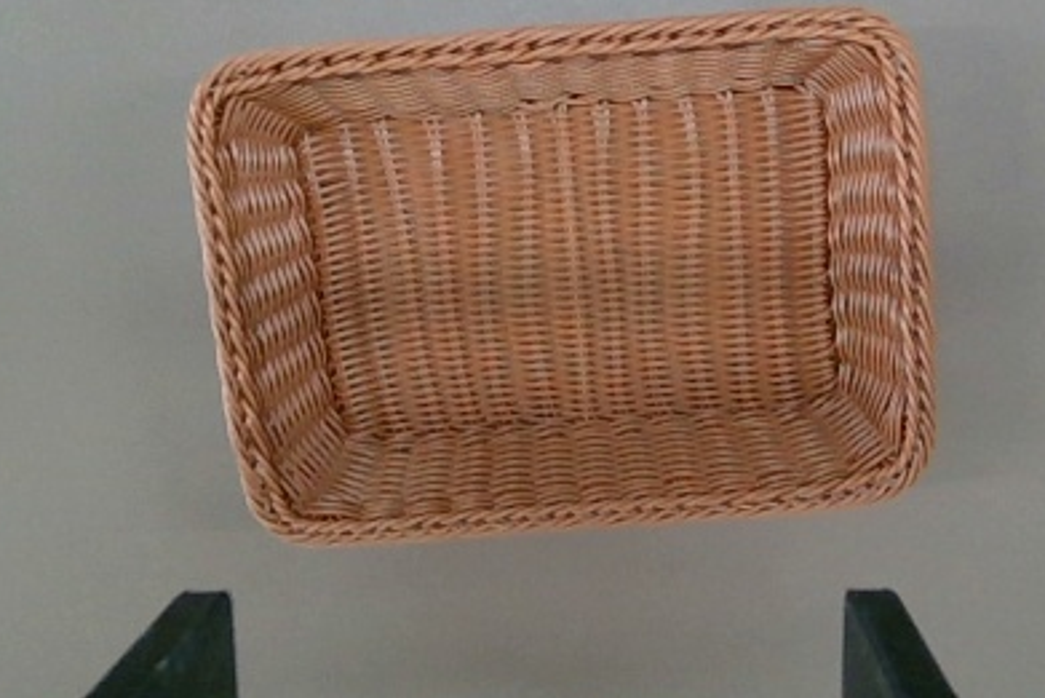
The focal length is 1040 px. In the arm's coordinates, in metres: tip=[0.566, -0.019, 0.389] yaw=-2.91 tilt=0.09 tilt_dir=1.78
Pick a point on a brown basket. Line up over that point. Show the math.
Brown basket: pixel (594, 271)
Spot straight below the gripper: (589, 209)
Offset right in the picture ≈ 0.001 m
Offset up in the picture ≈ -0.033 m
Picture right, in the arm's axes = (cos(yaw), sin(yaw)) = (cos(-2.91), sin(-2.91)) = (-0.973, -0.230)
Picture up, in the arm's axes = (-sin(yaw), cos(yaw)) = (0.230, -0.973)
Move = offset right × picture right + offset up × picture up = 0.001 × (-0.973, -0.230) + (-0.033) × (0.230, -0.973) = (-0.009, 0.032) m
Goal = tip + move = (0.566, -0.019) + (-0.009, 0.032) = (0.557, 0.013) m
Length of the move = √((-0.009)² + 0.032²) = 0.033 m
Lined up before the move (within 0.02 m)? 0.033 ≥ 0.02, so no
